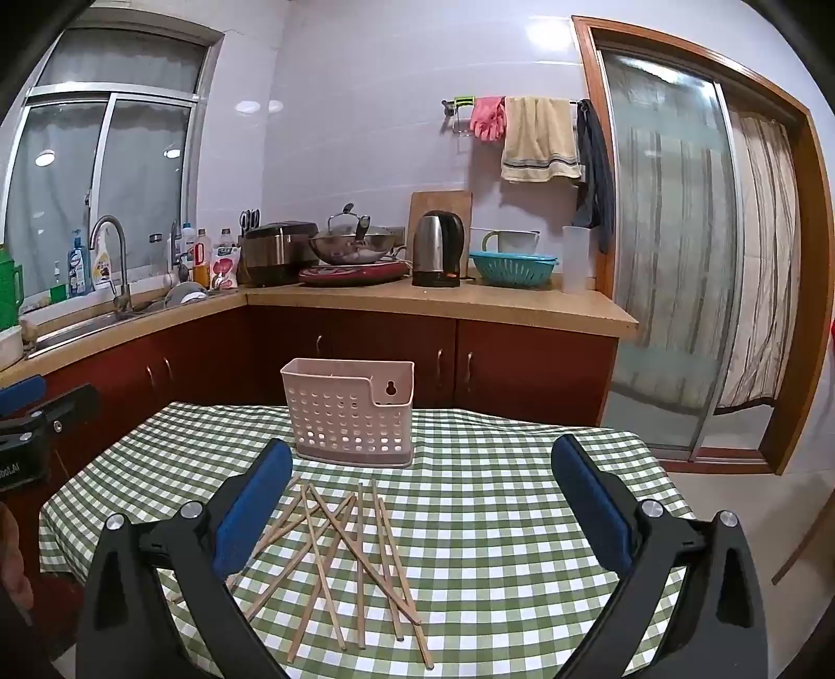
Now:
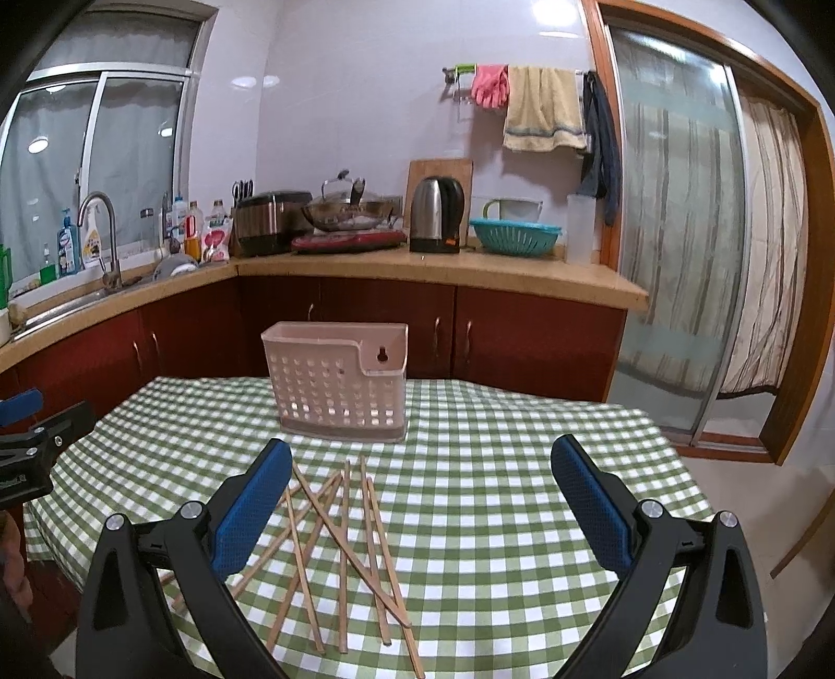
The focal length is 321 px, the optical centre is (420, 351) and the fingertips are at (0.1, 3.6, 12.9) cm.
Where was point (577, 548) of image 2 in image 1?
[568, 556]
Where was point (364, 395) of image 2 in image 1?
[374, 425]
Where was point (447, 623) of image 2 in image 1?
[452, 621]
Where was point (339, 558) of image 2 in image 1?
[356, 567]
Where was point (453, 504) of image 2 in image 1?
[456, 520]
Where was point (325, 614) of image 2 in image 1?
[345, 615]
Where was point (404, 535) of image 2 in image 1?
[413, 547]
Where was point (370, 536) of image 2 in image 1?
[383, 549]
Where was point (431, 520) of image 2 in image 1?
[436, 534]
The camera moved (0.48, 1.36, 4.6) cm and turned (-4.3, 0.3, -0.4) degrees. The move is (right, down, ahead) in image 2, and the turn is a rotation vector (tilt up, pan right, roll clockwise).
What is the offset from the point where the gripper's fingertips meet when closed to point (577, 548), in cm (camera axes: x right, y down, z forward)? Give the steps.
In image 1: (568, 556)
Lens distortion: too large to triangulate
Depth by eye ≈ 24.7 cm
Right of the camera ≈ 15.8 cm
Down from the camera ≈ 19.6 cm
Offset = (right, down, depth) - fingertips = (15.8, 19.6, 24.7) - (0.1, 3.6, 12.9) = (15.7, 16.0, 11.8) cm
Would the fingertips close on that exact spot? no
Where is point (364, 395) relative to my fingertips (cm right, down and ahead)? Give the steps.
In image 1: (374, 425)
Lens distortion: small
With the camera's turn undone = (374, 425) rotated by (4.3, -0.3, 0.4) degrees = (373, 400)
Shift in x = 373 - 364 = 9 px, too small to triangulate
Depth by eye ≈ 38.9 cm
Right of the camera = (x - centre x) · depth / focal length = (364 - 420) · 38.9 / 321 = -6.8 cm
Down from the camera = (y - centre y) · depth / focal length = (395 - 351) · 38.9 / 321 = 5.3 cm
Offset = (right, down, depth) - fingertips = (-6.8, 5.3, 38.9) - (0.1, 3.6, 12.9) = (-6.9, 1.7, 26.0) cm
Would the fingertips close on that exact spot? no
